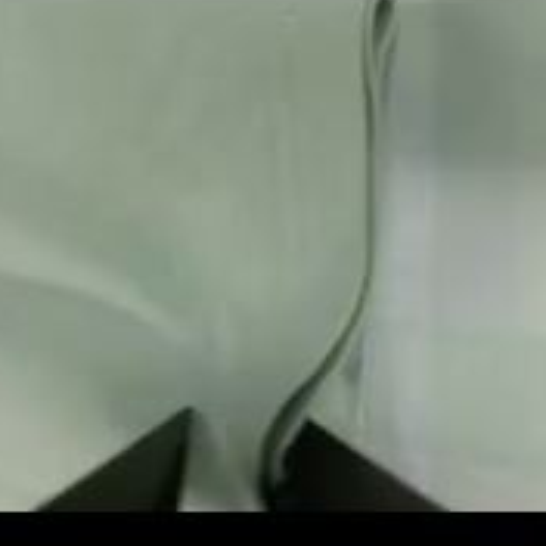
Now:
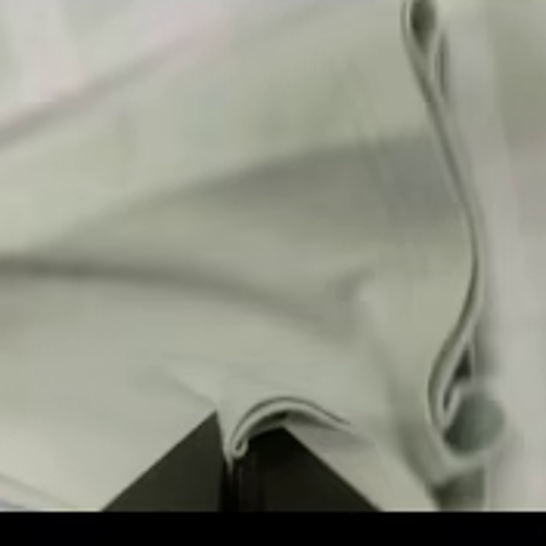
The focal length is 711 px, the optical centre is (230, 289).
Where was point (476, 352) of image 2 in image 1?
[351, 342]
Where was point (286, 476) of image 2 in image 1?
on the gripper
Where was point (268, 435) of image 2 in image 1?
on the gripper
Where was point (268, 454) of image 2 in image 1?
on the gripper
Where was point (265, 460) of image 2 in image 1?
on the gripper
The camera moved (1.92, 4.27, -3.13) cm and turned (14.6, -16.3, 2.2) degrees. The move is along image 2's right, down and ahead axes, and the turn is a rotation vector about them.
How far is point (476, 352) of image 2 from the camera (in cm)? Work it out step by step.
In image 1: (351, 342)
Lens distortion: small
Corrected for the turn = (351, 342) rotated by (-14.6, 16.3, -2.2) degrees = (597, 539)
Parallax in y = 539 - 352 = 187 px
Pixels from centre = 539 - 289 = 250 px
Depth = (focal length * move down - pixels from centre * move ahead) / parallax = (711 * 4.27 - 250 * (-3.13)) / 187 = (3035.97 - (-782.5)) / 187 = 3818.47 / 187 = 20.4 cm
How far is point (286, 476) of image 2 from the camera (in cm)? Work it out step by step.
In image 1: it moves with the camera, so can't triangulate
Depth: about 14.8 cm
